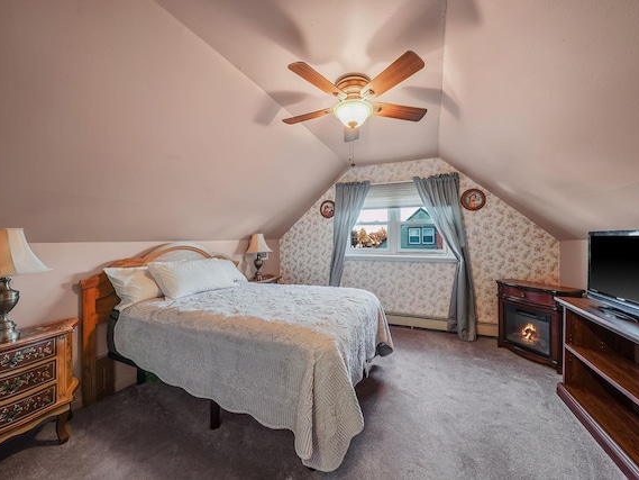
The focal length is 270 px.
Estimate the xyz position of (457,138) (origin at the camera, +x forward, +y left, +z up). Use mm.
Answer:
(2494, -1311, 953)

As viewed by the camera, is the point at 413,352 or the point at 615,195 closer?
the point at 615,195

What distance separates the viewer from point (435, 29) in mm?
1313

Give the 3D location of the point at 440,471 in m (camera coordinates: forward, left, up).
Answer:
(1.43, -0.66, -1.25)

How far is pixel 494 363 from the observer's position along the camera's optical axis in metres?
2.60

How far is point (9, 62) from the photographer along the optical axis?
47.3 inches

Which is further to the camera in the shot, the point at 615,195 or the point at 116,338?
the point at 116,338

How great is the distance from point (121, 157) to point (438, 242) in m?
3.55

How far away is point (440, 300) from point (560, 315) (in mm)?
1275

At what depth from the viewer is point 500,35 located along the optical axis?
117 cm

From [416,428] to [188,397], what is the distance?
1744 millimetres

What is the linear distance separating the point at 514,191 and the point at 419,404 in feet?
7.20

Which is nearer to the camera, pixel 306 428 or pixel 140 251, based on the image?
pixel 306 428

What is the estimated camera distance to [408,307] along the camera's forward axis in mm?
3696

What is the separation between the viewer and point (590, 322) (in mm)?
1904

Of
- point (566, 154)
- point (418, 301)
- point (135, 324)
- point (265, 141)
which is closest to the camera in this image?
point (566, 154)

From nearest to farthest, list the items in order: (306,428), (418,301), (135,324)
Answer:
(306,428) < (135,324) < (418,301)

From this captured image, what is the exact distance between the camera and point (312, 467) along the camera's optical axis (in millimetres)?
1366

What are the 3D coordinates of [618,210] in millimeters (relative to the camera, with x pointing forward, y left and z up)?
(1749, -2029, 197)

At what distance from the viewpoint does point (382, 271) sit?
12.6 ft

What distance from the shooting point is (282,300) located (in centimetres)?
228

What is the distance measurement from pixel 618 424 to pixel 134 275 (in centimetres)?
357

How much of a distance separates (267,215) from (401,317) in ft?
7.60
